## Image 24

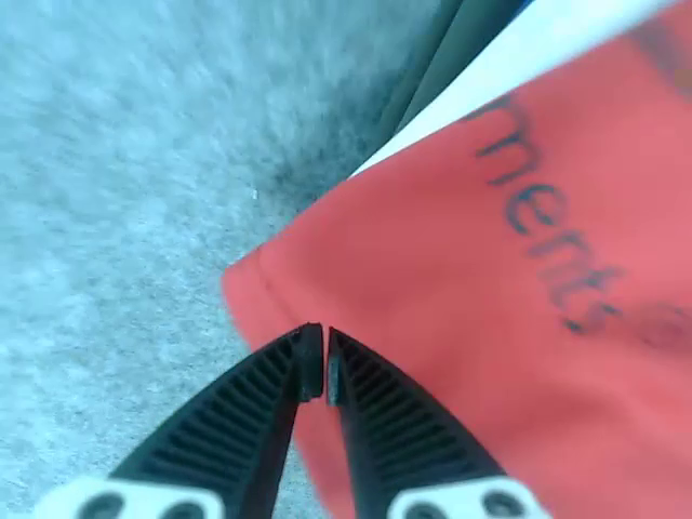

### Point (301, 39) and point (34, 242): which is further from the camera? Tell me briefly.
Looks like point (34, 242).

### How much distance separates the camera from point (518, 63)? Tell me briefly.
That's 0.115 m.

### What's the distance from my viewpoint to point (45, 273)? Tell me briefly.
Its depth is about 0.180 m.

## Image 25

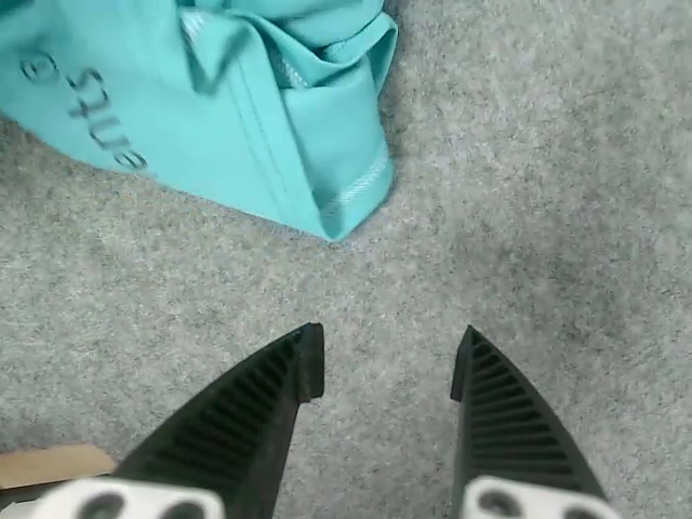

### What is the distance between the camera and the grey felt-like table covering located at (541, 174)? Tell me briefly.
0.240 m, roughly.

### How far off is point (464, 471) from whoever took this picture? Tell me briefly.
Somewhere near 0.081 m.

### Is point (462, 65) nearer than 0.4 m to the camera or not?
Yep.

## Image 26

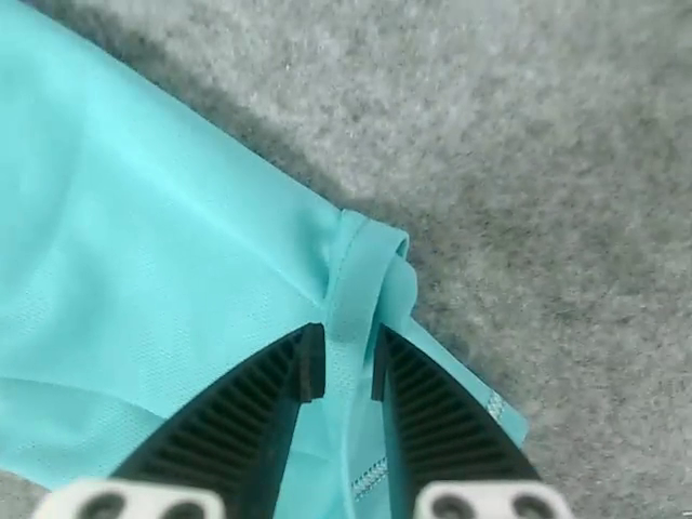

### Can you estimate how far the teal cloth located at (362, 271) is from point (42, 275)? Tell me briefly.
Just about 0.090 m.

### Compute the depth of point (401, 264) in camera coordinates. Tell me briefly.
About 0.132 m.

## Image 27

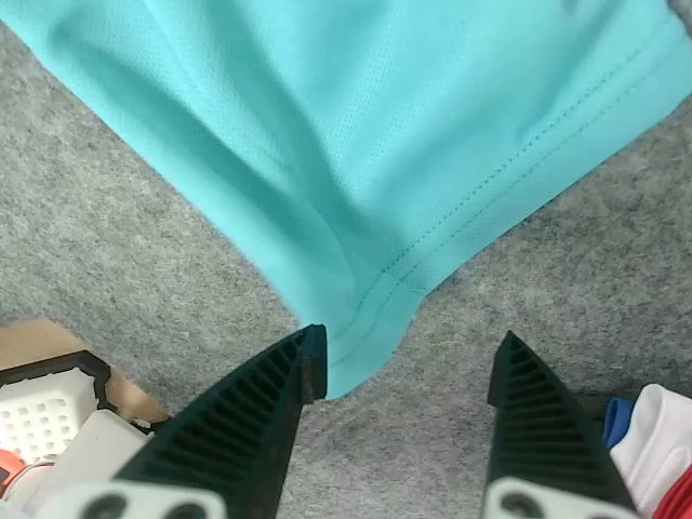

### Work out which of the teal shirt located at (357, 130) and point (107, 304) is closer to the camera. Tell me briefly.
The teal shirt located at (357, 130) is nearer the lens.

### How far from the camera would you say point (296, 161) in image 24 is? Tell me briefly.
Around 0.160 m.

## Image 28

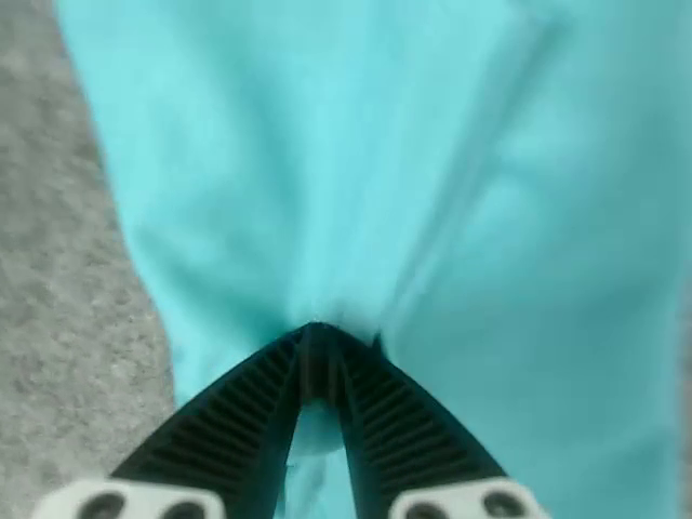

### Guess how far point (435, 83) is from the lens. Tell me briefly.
I'd estimate 0.104 m.

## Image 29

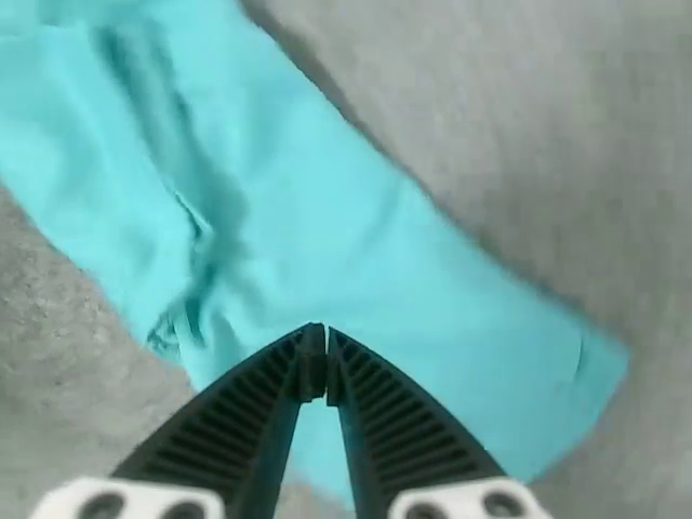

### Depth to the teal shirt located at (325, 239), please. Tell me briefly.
About 0.223 m from the camera.

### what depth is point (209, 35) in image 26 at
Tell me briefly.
Close to 0.127 m.

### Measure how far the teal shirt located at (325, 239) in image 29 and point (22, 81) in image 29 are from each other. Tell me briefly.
About 0.143 m, straight-line.

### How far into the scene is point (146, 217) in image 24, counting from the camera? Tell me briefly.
Estimated at 0.169 m.

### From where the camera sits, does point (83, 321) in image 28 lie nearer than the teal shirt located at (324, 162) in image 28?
Nope.

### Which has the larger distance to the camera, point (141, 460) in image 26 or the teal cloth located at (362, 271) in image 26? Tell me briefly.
The teal cloth located at (362, 271) in image 26, it's more distant.

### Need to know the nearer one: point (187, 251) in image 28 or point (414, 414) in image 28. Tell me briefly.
Going with point (414, 414) in image 28.

